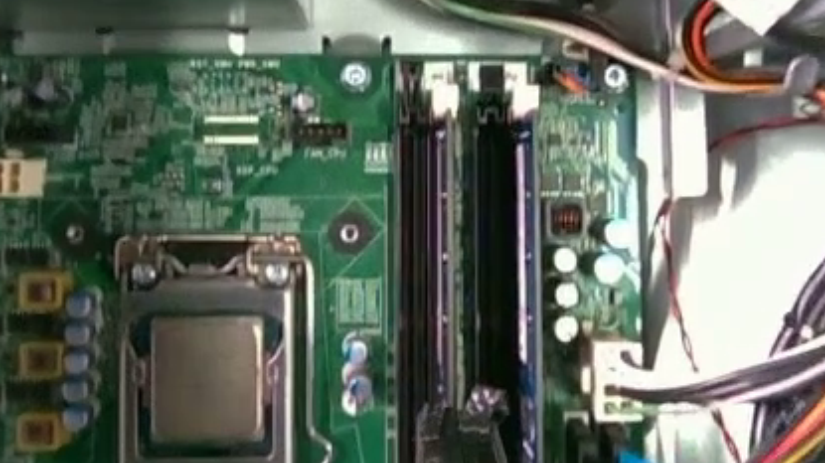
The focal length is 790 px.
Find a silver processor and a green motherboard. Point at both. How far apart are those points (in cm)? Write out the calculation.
Silver processor: at (207, 376), depth ≈ 20.7 cm
Green motherboard: at (233, 142), depth ≈ 21.8 cm
Difference across the image ≈ 6.2 cm
Depth difference = 21.8 - 20.7 = 1.1 cm
Total distance = √(difference across the image² + depth difference²) = √(6.2² + 1.1²) = 6.3 cm
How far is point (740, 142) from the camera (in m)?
0.238
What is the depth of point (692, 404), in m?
0.176
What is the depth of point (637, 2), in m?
0.234
